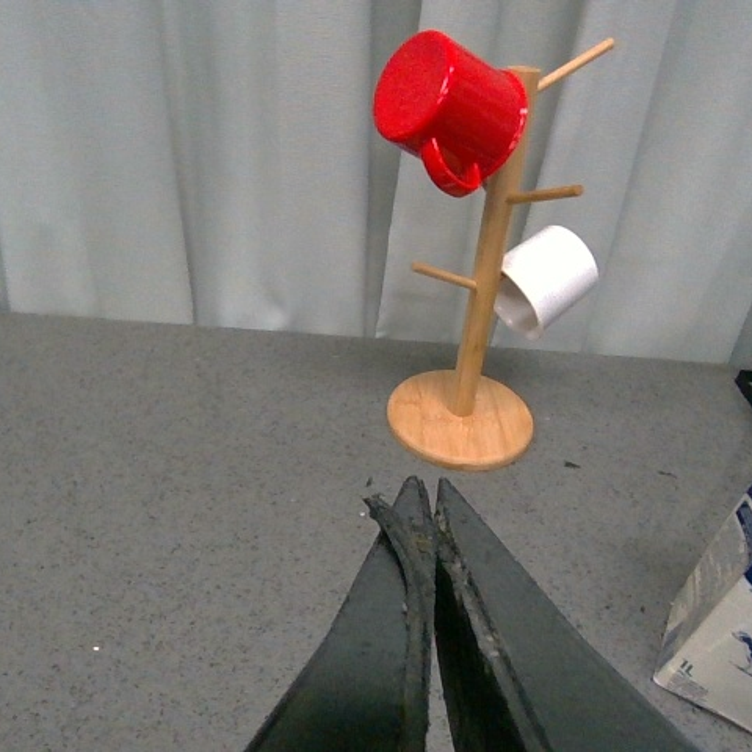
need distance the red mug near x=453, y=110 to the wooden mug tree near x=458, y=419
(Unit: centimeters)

About 27.2 cm.

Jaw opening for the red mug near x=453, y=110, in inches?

About 3.7 in.

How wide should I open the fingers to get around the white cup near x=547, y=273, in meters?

About 0.063 m.

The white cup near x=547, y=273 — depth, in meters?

About 0.477 m.

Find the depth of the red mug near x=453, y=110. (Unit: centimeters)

About 35.6 cm.

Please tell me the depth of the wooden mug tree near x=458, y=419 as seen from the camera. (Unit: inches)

About 21.7 in.

